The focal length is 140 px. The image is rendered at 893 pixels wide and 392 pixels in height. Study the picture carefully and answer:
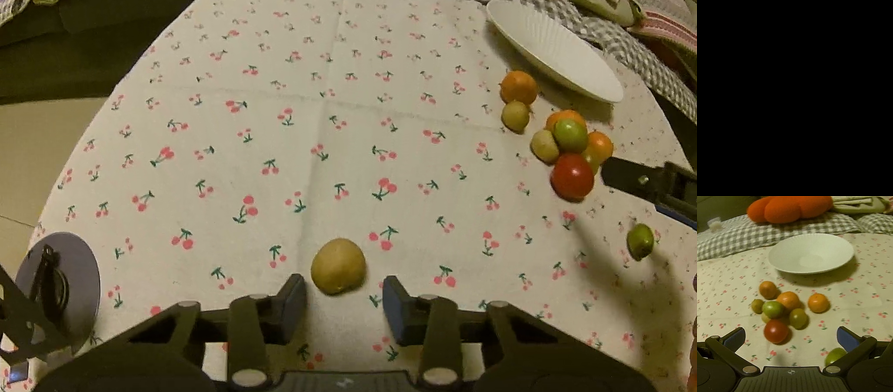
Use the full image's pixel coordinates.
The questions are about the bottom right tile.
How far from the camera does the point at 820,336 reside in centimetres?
20.7

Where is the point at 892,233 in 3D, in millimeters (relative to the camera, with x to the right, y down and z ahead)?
(382, -236, 420)

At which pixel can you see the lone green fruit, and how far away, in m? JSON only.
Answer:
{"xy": [833, 355], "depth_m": 0.161}

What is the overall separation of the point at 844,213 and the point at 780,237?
36.2 centimetres

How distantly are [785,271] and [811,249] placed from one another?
156 millimetres

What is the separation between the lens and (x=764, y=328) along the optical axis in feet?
0.69

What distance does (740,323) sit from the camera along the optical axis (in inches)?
9.84

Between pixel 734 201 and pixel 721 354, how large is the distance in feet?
3.56

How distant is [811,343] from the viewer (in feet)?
0.66

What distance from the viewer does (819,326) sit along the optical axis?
8.69 inches

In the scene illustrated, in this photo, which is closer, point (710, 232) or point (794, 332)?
point (794, 332)

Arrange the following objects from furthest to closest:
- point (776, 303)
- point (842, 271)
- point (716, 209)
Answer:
point (716, 209), point (842, 271), point (776, 303)

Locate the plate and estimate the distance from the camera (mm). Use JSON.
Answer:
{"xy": [839, 246], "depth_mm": 350}

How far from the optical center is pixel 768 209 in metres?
0.42

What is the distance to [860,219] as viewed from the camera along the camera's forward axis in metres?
0.54

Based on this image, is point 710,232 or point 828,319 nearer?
point 828,319

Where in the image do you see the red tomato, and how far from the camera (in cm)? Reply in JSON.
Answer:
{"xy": [776, 331], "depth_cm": 19.9}

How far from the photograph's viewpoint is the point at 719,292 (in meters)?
0.33

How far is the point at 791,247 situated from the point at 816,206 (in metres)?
0.20

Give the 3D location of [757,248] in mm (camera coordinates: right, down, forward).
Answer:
(-129, -159, 467)
